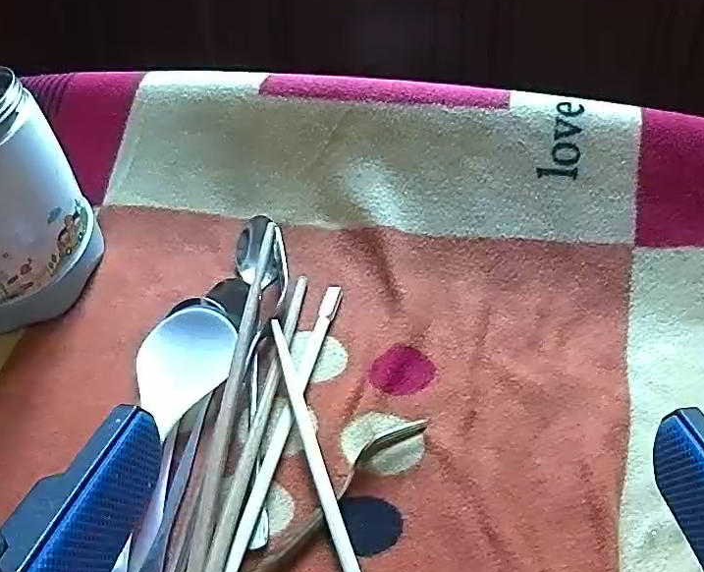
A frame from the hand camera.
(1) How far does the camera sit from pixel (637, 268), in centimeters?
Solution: Pixel (637, 268) sits about 31.8 cm away.
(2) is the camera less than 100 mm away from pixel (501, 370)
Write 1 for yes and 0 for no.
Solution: 0
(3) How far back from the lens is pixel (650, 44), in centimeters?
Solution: That's 88.3 cm.
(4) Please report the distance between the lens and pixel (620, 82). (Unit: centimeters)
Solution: Looks like 95.4 cm.
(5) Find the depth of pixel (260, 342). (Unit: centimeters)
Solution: The camera is 30.4 cm from pixel (260, 342).
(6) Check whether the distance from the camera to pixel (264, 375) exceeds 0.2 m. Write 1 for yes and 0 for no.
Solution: 1
